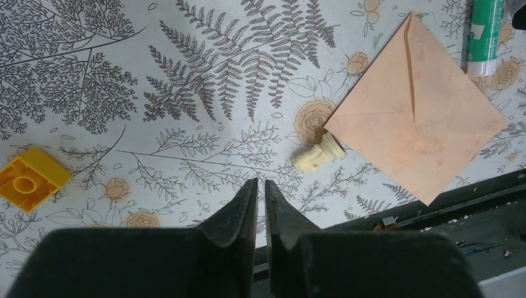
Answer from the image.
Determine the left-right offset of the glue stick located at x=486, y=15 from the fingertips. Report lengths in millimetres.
right by 176 millimetres
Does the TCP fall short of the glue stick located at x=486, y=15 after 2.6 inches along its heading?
yes
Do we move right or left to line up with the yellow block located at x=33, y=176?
left
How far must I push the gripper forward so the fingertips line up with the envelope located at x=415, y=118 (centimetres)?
9.6 centimetres
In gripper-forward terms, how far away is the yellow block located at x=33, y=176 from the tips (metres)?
0.021 metres
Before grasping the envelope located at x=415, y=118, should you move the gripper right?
yes
